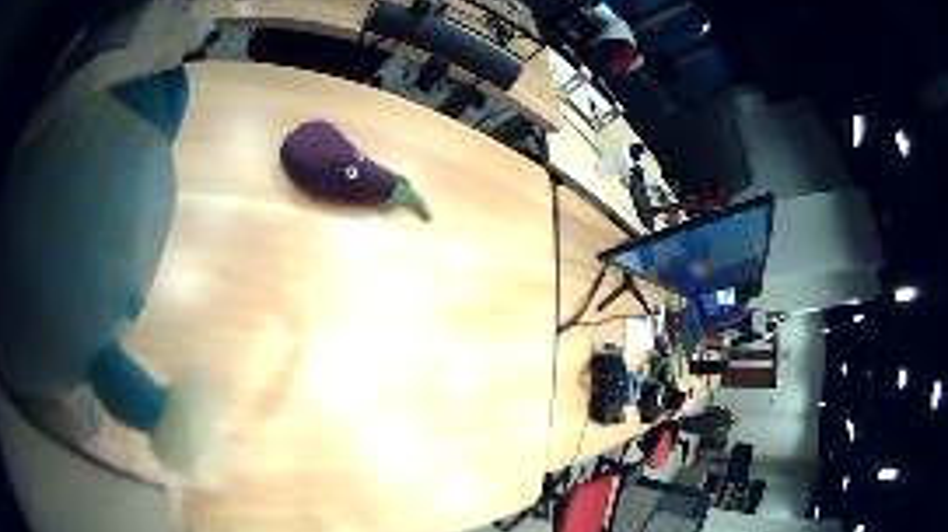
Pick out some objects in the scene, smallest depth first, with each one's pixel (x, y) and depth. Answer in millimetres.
- purple eggplant: [316, 155]; 247 mm
- black device: [610, 376]; 597 mm
- black device: [652, 393]; 776 mm
- red chair: [659, 442]; 1443 mm

